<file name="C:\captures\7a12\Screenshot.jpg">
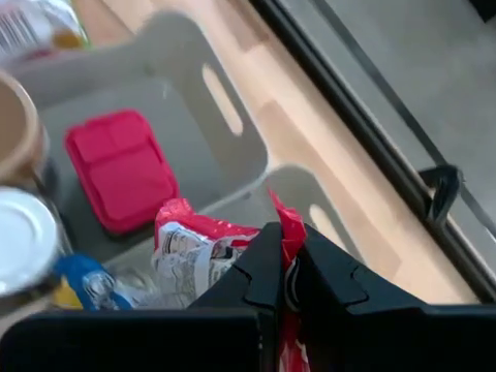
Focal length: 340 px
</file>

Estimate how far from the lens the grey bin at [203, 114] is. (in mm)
About 284 mm.
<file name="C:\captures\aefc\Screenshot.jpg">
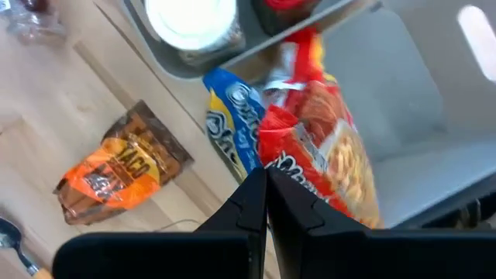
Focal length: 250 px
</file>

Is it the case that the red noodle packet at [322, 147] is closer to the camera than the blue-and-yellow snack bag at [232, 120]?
Yes.
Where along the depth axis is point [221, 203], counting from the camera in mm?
About 259 mm.
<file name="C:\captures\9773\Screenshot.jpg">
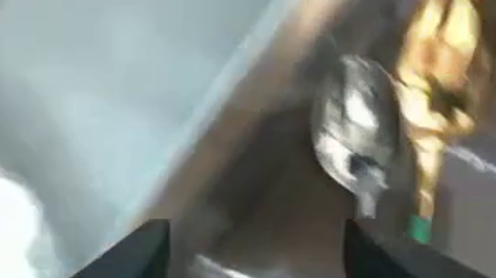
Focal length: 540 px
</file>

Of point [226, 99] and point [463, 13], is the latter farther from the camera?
Yes.
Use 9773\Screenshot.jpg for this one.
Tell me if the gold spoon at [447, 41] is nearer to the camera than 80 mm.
No.
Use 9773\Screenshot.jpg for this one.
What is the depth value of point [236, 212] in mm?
About 231 mm.
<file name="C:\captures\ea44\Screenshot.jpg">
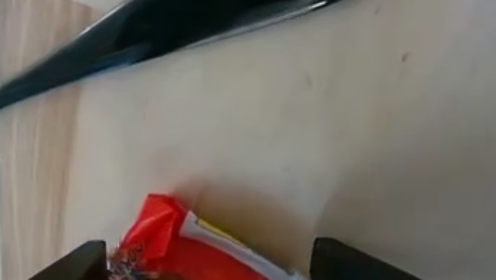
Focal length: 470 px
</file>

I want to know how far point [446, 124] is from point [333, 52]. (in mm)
About 25 mm.
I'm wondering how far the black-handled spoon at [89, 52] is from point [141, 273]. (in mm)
About 53 mm.
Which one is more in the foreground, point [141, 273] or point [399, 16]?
Point [399, 16].
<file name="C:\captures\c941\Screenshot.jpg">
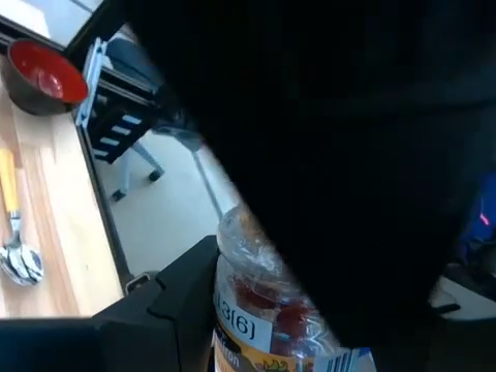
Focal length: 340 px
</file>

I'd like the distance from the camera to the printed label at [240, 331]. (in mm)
About 76 mm.
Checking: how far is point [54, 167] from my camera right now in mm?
About 480 mm.
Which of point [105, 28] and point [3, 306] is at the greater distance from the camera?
Point [105, 28].
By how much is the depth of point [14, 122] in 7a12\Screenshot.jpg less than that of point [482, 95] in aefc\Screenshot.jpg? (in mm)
38 mm.
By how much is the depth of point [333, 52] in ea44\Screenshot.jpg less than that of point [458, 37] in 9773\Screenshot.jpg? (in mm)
106 mm.
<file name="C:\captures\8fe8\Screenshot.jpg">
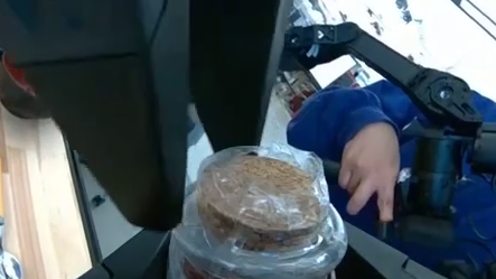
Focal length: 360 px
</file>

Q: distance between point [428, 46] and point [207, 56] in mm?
About 3661 mm.
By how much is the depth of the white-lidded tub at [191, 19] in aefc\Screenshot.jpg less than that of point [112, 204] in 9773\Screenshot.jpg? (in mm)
115 mm.
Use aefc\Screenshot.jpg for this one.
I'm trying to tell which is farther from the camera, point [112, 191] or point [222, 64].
Point [112, 191].
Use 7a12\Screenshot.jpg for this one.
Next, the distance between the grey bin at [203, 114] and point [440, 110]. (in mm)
About 1865 mm.
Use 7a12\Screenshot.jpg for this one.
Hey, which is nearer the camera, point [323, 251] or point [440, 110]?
Point [323, 251].
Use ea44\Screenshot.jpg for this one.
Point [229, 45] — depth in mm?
About 92 mm.
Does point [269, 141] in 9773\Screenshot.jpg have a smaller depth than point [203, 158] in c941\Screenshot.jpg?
Yes.
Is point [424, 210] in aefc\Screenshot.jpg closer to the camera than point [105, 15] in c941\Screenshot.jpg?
Yes.
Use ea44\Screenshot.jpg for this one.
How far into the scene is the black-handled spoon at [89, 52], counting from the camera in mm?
About 96 mm.
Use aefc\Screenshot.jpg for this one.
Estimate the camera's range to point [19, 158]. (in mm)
About 255 mm.
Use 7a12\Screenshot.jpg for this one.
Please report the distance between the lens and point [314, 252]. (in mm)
About 81 mm.
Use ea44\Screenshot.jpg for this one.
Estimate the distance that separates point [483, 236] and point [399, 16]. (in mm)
About 51 mm.
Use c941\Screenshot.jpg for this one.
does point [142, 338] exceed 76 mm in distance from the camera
No.
